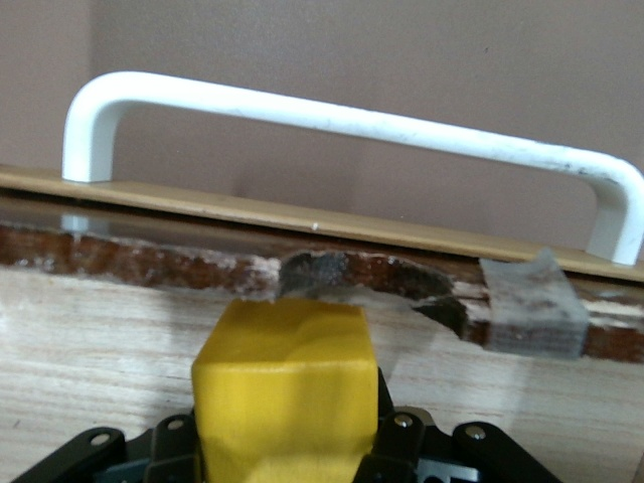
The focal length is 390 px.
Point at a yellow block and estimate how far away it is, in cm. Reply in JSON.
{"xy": [285, 369], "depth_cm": 10.2}
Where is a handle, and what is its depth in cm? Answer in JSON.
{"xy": [97, 110], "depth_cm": 9.8}
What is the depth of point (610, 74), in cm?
23.9
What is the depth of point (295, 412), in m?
0.104
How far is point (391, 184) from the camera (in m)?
0.252
